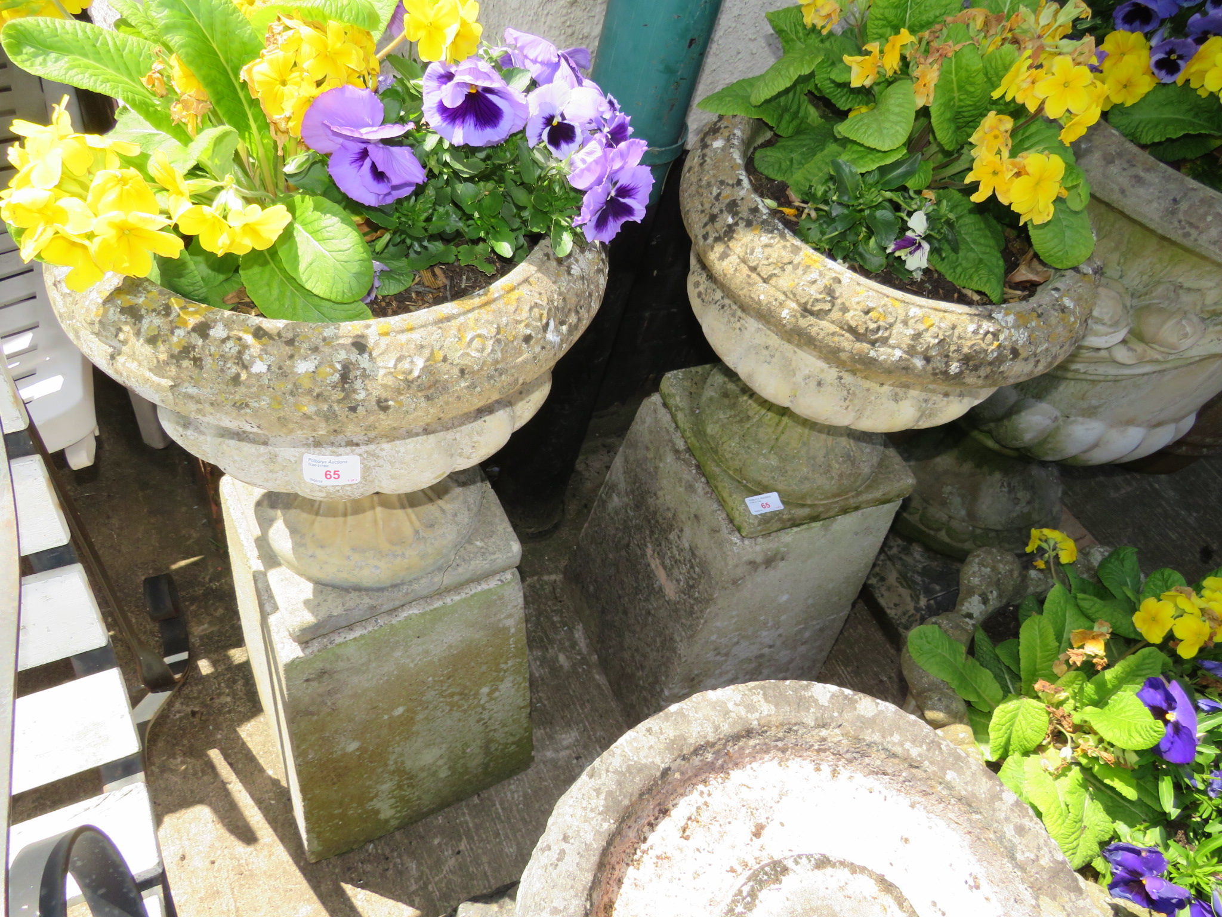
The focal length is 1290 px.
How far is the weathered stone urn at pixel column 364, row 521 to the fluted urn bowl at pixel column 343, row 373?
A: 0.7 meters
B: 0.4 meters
B

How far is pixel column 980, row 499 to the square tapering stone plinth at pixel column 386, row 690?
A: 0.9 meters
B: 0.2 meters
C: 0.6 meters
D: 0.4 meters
A

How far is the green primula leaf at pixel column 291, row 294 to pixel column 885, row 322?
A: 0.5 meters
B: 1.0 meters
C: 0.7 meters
A

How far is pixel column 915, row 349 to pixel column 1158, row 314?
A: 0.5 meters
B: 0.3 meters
A

